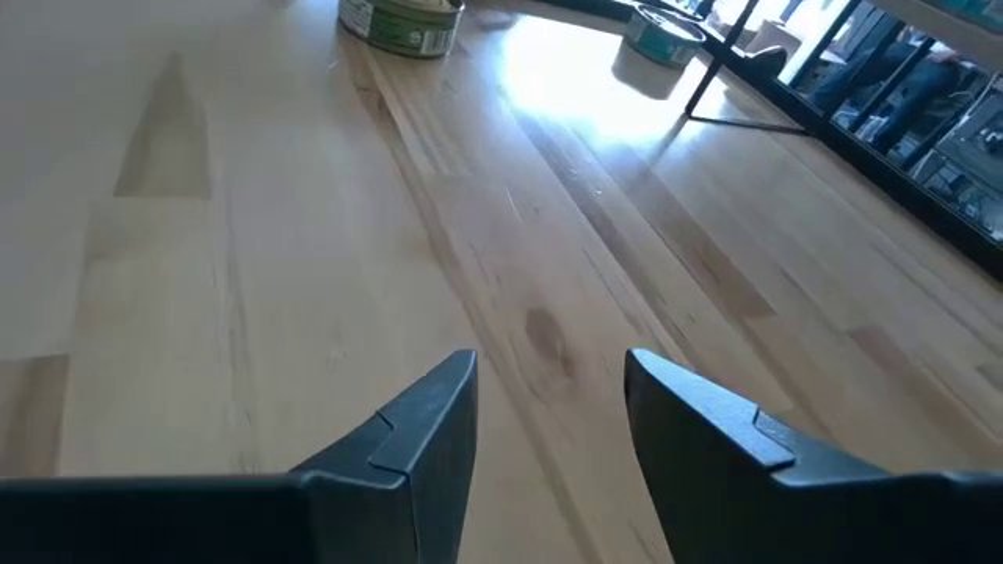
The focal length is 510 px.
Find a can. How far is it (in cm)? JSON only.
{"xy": [409, 25], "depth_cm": 33.7}
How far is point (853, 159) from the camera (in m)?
0.536
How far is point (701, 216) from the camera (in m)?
0.335
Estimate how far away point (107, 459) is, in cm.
12.7
